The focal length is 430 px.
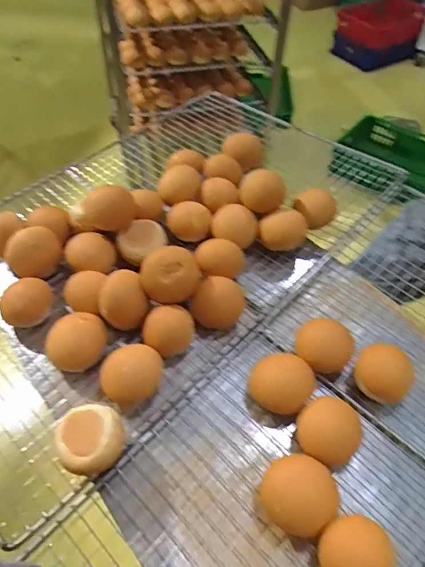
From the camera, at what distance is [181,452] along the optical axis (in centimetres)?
53.3

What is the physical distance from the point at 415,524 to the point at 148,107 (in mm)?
1395

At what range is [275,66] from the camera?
4.696ft

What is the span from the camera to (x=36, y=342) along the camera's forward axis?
25.34 inches

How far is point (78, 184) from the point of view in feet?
2.793

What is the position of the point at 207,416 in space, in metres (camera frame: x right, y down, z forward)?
(-0.006, 0.173, 0.563)

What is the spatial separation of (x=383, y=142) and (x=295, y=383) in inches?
76.17

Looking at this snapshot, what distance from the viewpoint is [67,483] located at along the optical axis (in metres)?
0.503

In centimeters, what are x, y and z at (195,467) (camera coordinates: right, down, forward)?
(-2.1, 22.3, 52.3)

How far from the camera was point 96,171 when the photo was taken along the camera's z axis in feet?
2.864

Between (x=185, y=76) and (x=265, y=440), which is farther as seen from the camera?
(x=185, y=76)

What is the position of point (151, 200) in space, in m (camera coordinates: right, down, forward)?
(-0.105, -0.143, 0.747)

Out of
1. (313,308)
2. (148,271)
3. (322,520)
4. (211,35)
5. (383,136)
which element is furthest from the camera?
(383,136)

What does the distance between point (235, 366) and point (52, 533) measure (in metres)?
0.293

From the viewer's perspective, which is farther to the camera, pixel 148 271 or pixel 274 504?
pixel 148 271

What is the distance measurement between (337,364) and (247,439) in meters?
0.154

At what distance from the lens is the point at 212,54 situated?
4.936 ft

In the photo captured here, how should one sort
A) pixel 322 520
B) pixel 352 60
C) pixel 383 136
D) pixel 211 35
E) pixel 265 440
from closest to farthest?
pixel 322 520
pixel 265 440
pixel 211 35
pixel 383 136
pixel 352 60

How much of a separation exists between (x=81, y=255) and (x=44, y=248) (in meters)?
0.070

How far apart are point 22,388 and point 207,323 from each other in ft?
0.882

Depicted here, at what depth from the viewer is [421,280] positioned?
690 mm

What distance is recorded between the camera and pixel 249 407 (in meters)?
0.565

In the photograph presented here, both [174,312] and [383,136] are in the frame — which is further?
[383,136]
